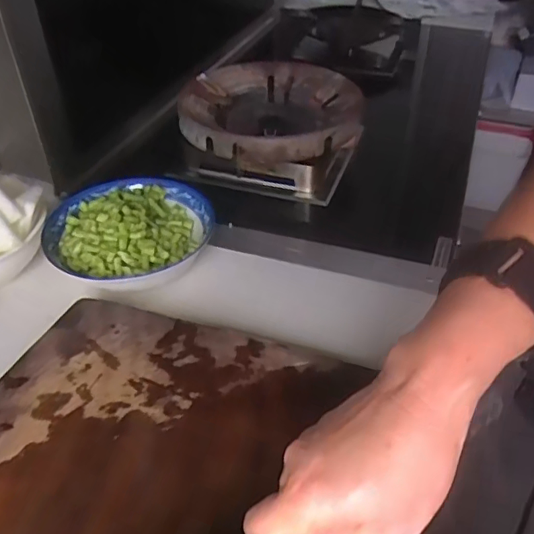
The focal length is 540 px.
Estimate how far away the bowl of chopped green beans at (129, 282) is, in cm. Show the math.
Endpoints: (42, 232), (212, 232)
Physical span: about 18.6 cm
Span in the image = 212 - 42 = 170 px
Distance from the camera = focal length * physical span / span in the image = 540 * 18.6 / 170 = 59.1 cm
